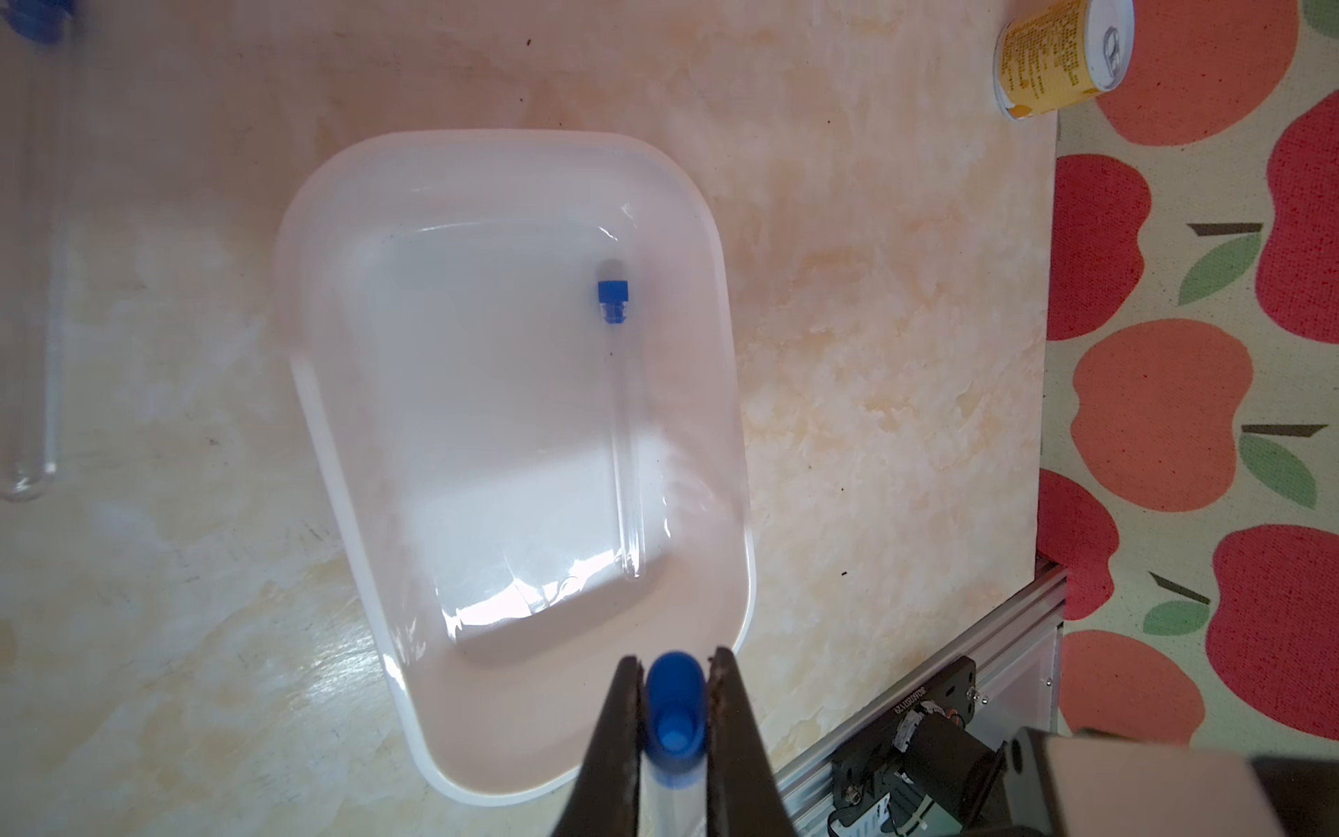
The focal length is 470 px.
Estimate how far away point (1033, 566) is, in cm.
54.0
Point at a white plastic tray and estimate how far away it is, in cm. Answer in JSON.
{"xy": [448, 236], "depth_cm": 21.2}
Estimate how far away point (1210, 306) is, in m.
0.440
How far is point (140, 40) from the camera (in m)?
0.162
